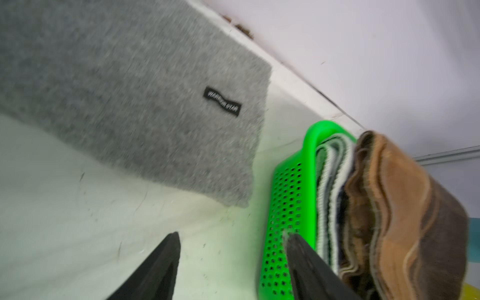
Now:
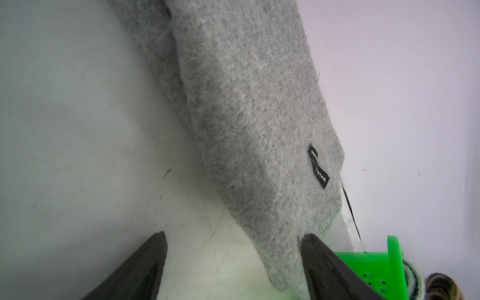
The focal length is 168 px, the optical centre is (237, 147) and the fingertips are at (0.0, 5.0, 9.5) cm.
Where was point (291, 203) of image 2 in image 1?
[189, 147]
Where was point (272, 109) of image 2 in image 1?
[131, 92]
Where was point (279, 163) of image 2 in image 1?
[160, 126]
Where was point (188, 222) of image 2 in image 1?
[118, 197]
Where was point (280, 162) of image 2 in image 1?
[161, 125]
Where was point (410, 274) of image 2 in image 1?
[328, 148]
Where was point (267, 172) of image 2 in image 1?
[150, 140]
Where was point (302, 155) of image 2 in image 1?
[195, 103]
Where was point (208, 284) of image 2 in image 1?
[154, 224]
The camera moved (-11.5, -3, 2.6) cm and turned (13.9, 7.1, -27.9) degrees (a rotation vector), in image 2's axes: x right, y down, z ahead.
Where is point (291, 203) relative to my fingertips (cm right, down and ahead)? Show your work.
In image 1: (189, 147)
Lens distortion: small
Without the rotation = (189, 147) rotated by (-13.9, -7.1, 27.9) degrees = (161, 158)
Disparity in x = 161 - 291 = -130 px
Pixels from centre = 161 - 237 = -76 px
Depth = (focal length × move right - pixels from centre × move ahead) / disparity = (168 × (-11.5) - (-76) × 2.6) / (-130) = (-1932 - (-197.6)) / (-130) = -1734.4 / (-130) = 13.3 cm
Right of the camera ≈ 4.2 cm
Down from the camera ≈ 4.1 cm
Offset = (right, down, depth) - fingertips = (4.2, 4.1, 13.3) - (0.0, 5.0, 9.5) = (4.2, -0.9, 3.8) cm
Is that point where the fingertips would close? no
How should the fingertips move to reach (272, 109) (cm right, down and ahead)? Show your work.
In image 1: (131, 92)
Lens distortion: small
Without the rotation = (131, 92) rotated by (-13.9, -7.1, 27.9) degrees = (140, 84)
Disparity in x = 140 - 272 = -132 px
Pixels from centre = 140 - 237 = -97 px
Depth = (focal length × move right - pixels from centre × move ahead) / disparity = (168 × (-11.5) - (-97) × 2.6) / (-132) = (-1932 - (-252.2)) / (-132) = -1679.8 / (-132) = 12.7 cm
Right of the camera ≈ 2.7 cm
Down from the camera ≈ -2.7 cm
Offset = (right, down, depth) - fingertips = (2.7, -2.7, 12.7) - (0.0, 5.0, 9.5) = (2.7, -7.7, 3.2) cm
Is that point where the fingertips would close? no
